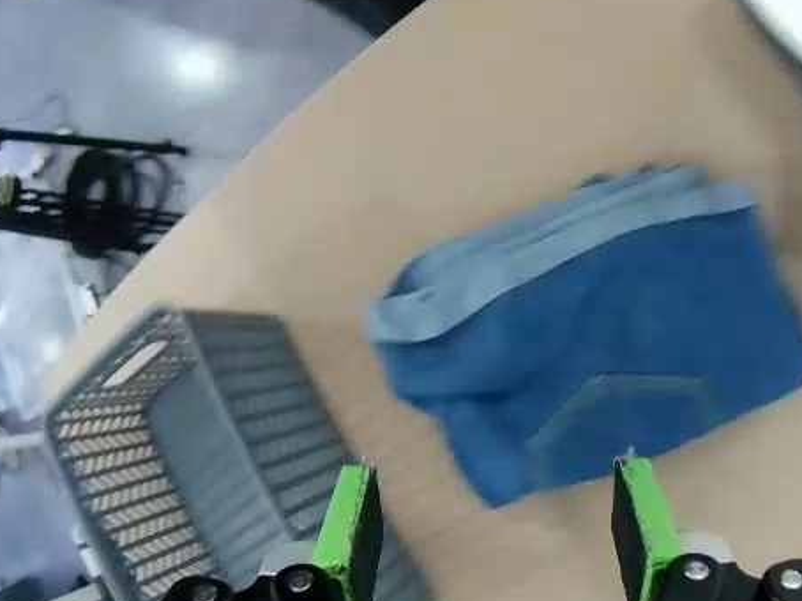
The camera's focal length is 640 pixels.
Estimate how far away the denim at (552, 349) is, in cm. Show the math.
True size ≈ 25.3 cm
Edges: (419, 408), (773, 253)
Size in pixels = √((773 - 419)² + (408 - 253)²) = 386 px
Depth = focal length · true size / size in pixels = 640 · 25.3 / 386 = 41.9 cm
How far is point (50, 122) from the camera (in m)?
1.90
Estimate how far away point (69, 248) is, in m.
1.77
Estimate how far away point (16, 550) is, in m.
2.02
